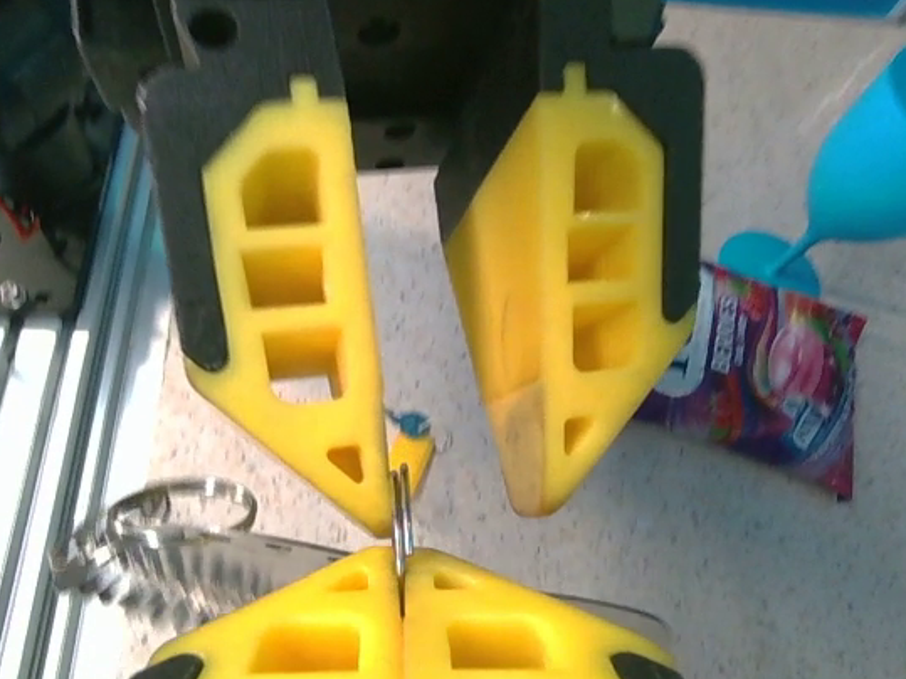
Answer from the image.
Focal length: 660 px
[request] The purple sweet packet, left of the hand or right of it?
[reply] right
[request] In gripper-forward terms, how far away is the purple sweet packet from the tips? Give it in mm. Digits only.
[reply] 271
